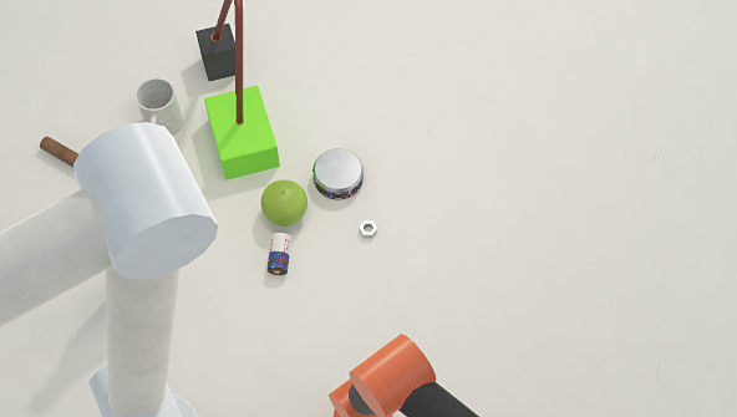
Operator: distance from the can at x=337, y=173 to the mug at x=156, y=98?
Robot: 1.2ft
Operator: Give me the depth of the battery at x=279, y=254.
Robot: 4.6ft
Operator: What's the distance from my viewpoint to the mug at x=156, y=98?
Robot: 5.0ft
